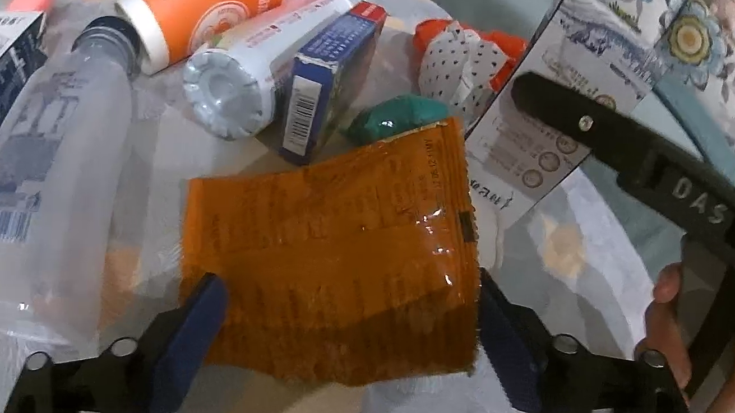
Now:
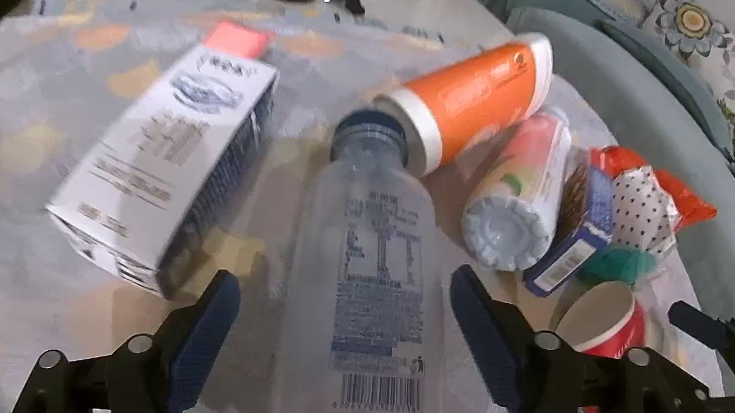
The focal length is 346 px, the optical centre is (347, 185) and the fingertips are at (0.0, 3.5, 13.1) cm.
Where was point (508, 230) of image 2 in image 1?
[223, 90]
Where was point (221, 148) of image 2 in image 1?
out of view
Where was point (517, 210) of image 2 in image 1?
[216, 62]
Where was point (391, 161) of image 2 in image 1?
[95, 51]
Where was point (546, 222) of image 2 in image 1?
[251, 66]
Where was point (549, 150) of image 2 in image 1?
[294, 10]
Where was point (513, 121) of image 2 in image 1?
[268, 0]
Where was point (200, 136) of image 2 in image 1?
out of view
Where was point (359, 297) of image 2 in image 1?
[9, 150]
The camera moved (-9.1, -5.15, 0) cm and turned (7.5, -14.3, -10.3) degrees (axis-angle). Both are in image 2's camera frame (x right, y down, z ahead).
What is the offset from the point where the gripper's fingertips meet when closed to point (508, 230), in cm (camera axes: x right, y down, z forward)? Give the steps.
Same point in image 1: (223, 90)
Lens distortion: too large to triangulate
Depth ≈ 15.6 cm
Right of the camera ≈ 7.9 cm
Down from the camera ≈ 2.2 cm
From the fingertips = (right, down, depth) − fingertips = (7.9, 2.2, 15.6) − (0.0, 3.5, 13.1) = (7.9, -1.3, 2.5) cm
Between the fingers? no
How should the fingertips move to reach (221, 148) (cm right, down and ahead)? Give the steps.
Same point in image 1: out of view, so can't triangulate
Depth ≈ 13.8 cm
Right of the camera ≈ -5.3 cm
Down from the camera ≈ -1.5 cm
From the fingertips = (right, down, depth) − fingertips = (-5.3, -1.5, 13.8) − (0.0, 3.5, 13.1) = (-5.3, -5.0, 0.7) cm
Between the fingers? no
